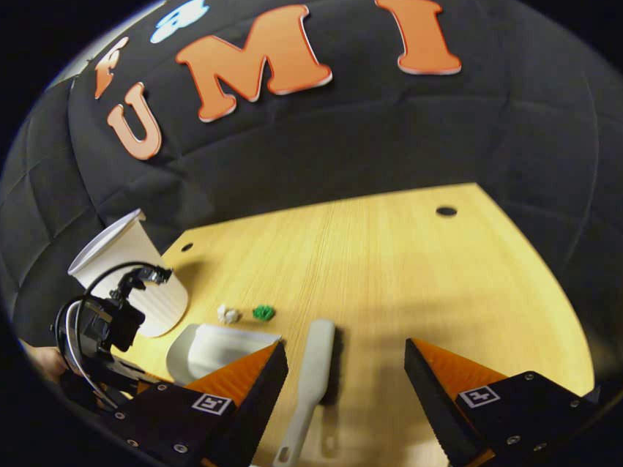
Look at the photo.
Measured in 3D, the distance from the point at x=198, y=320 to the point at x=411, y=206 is 0.569 m.
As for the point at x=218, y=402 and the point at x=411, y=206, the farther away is the point at x=411, y=206.
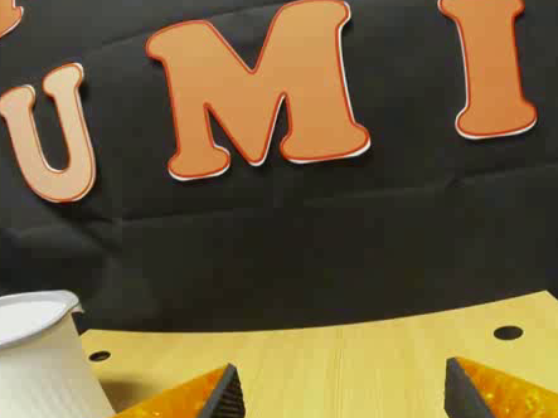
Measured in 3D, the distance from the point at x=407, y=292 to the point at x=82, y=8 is 0.891 m.
